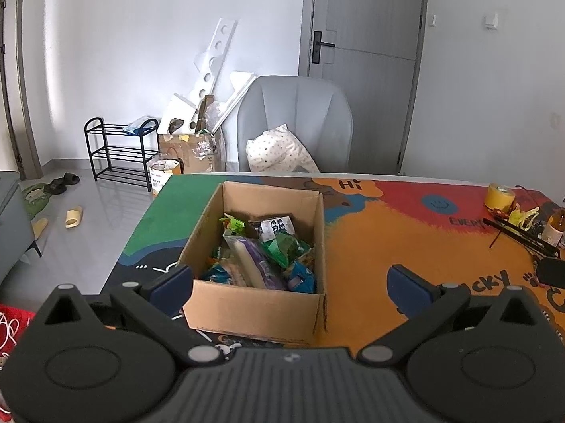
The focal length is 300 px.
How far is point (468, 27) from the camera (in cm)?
120.2
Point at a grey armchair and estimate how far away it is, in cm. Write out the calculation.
Pixel: (314, 110)
Edge pixels: (237, 123), (352, 124)
Span in pixels = √((352 − 237)² + (124 − 123)²) = 115 px
Actual span ≈ 45.7 cm
Depth = focal length × actual span / span in pixels = 300 × 45.7 / 115 = 119.2 cm
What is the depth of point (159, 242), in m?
0.46
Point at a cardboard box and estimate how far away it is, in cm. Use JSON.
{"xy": [284, 317], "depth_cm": 28.8}
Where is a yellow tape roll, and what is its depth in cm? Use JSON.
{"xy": [501, 197], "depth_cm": 60.0}
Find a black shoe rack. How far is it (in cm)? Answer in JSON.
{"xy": [109, 153], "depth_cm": 219.0}
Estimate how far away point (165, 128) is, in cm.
180.1
